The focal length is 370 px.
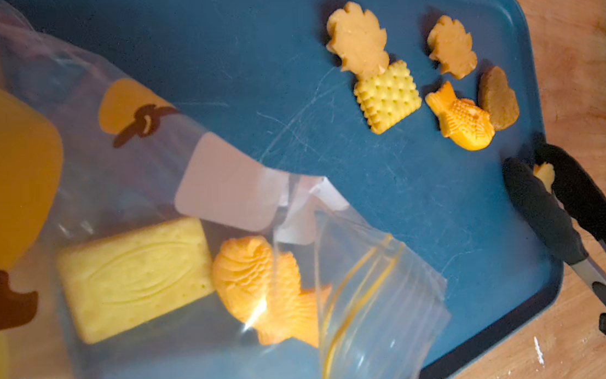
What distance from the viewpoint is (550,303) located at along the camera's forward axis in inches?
12.54

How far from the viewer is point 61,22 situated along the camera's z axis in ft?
0.545

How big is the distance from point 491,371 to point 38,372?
0.301 metres

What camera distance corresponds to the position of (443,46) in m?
0.268

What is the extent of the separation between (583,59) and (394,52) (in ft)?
1.043

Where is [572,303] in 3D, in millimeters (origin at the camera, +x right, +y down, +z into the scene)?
(284, 112, 357)

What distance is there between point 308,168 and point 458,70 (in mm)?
147

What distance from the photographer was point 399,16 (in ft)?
0.876

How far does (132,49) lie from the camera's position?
0.582 ft

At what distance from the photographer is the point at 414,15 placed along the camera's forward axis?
27.6 centimetres

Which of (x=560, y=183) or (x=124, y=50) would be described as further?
(x=560, y=183)

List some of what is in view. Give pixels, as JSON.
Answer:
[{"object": "bag", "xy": [370, 313]}]

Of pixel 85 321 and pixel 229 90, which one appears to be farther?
pixel 229 90

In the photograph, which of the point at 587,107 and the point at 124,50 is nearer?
the point at 124,50

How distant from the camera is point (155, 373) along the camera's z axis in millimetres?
163

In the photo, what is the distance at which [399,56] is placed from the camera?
26.2cm

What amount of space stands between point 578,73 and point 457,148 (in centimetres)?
25.6

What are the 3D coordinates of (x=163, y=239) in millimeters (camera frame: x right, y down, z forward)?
(-58, 20, 160)
